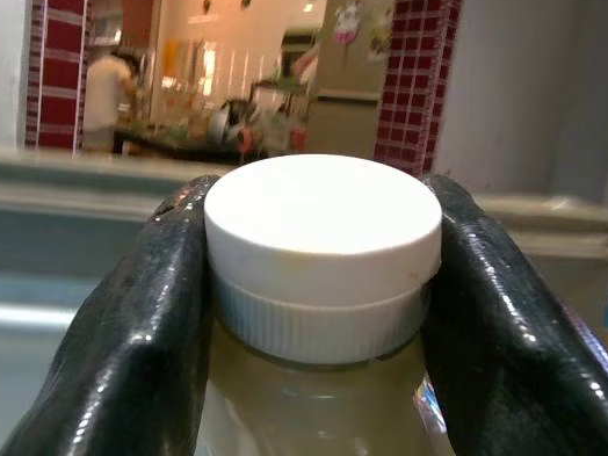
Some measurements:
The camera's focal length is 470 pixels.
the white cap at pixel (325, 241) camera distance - 0.062 m
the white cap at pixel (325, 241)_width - 0.033 m
